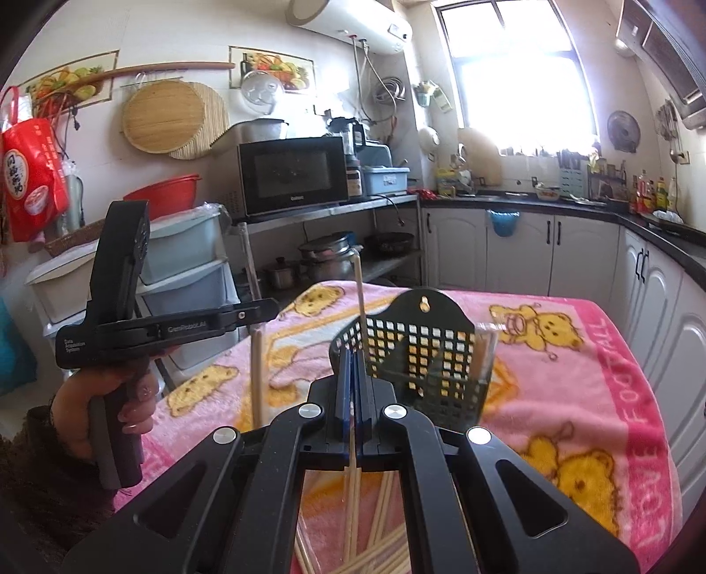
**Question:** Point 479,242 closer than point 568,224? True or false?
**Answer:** False.

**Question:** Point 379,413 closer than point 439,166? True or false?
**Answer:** True.

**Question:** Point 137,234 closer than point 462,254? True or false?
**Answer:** True.

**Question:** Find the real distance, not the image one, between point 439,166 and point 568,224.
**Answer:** Roughly 1.17 m.

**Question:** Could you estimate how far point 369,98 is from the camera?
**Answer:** Roughly 1.63 m.

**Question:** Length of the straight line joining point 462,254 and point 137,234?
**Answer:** Around 1.67 m, point to point.

